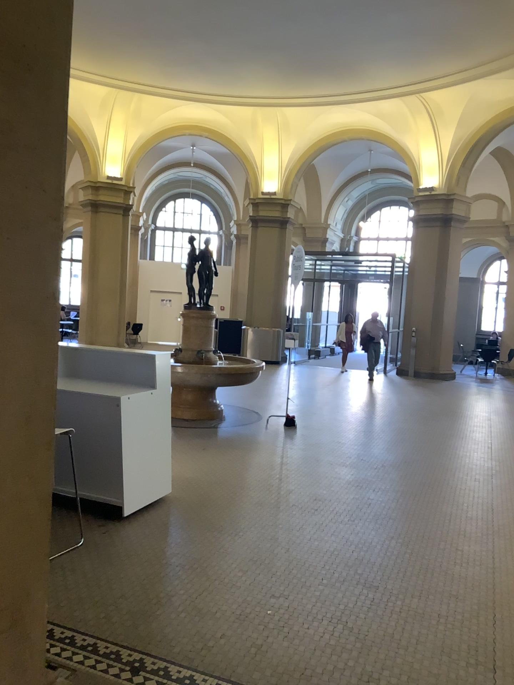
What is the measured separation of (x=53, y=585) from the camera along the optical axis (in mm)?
3076

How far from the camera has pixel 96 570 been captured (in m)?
3.30

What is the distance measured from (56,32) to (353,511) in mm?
3870

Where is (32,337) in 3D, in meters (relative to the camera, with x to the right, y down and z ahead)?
(-0.62, 0.01, 1.58)

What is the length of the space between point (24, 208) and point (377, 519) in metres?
3.66

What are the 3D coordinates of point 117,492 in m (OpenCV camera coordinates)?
(-0.99, 1.13, 4.12)

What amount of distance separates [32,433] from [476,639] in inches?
96.6

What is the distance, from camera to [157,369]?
477 cm

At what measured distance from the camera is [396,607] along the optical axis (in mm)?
3088

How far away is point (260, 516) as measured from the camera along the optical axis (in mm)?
4250

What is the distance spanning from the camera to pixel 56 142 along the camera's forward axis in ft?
5.22

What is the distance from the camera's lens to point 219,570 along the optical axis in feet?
11.1

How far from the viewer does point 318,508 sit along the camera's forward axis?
448cm

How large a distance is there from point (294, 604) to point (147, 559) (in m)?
0.96

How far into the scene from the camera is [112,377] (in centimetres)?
475

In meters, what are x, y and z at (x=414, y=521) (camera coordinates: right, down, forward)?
(1.21, 1.42, 4.35)

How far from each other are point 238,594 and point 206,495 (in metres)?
1.56

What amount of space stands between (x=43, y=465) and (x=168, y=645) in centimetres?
146
